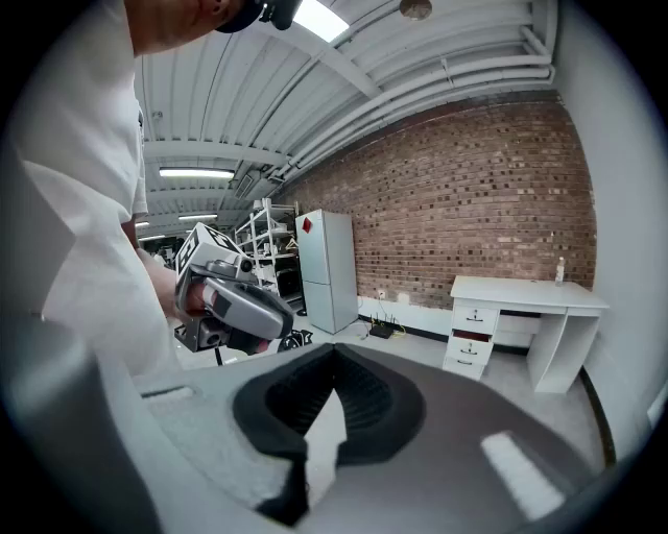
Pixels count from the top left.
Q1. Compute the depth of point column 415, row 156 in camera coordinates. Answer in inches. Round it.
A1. 55 inches

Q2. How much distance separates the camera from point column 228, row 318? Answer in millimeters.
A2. 132 millimeters

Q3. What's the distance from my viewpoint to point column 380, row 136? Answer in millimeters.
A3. 1624 millimeters

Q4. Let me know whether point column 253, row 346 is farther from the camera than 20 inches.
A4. nope

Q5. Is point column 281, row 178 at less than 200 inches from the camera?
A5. yep

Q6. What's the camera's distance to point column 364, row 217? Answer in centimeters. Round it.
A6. 202 centimeters

